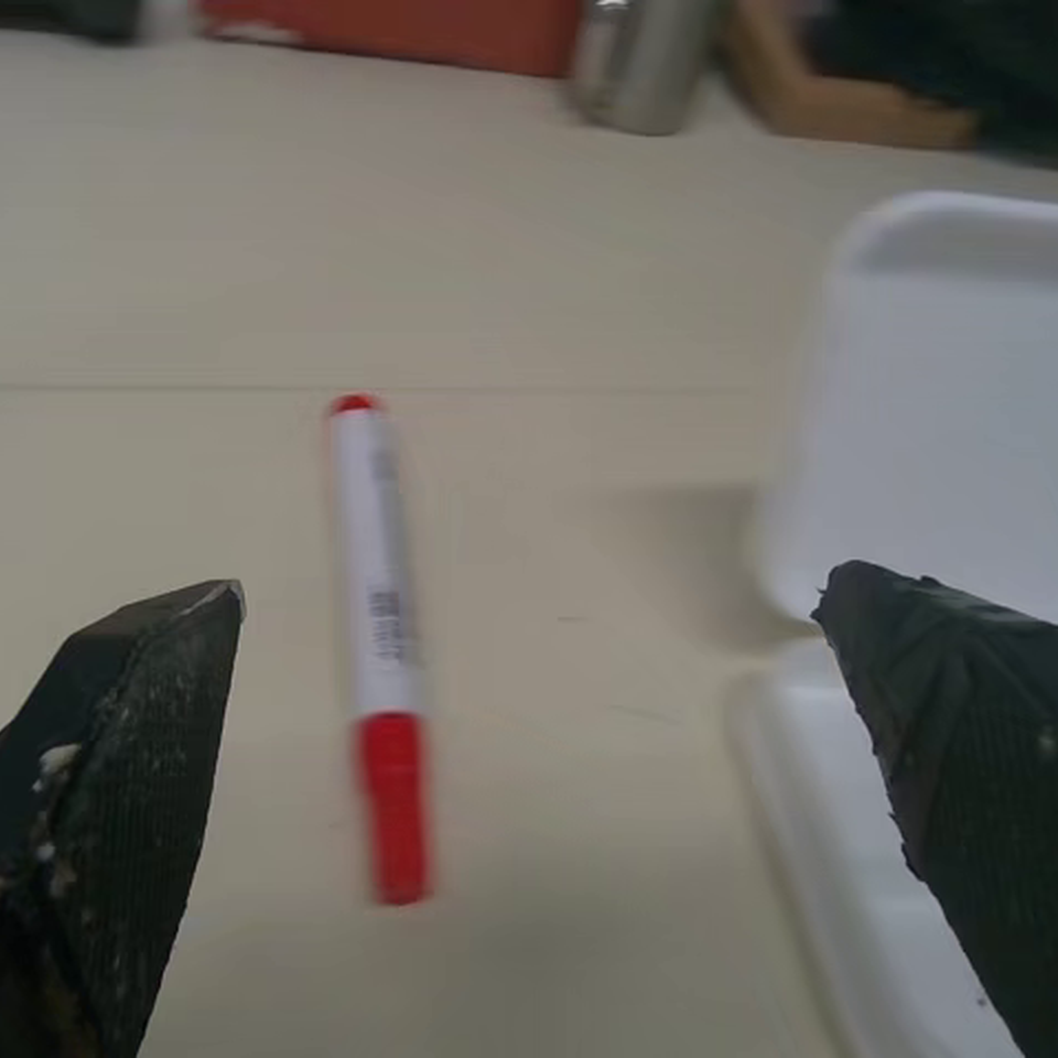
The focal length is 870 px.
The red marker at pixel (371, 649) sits 0.209 metres from the camera.
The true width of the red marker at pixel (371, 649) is 0.016 metres.
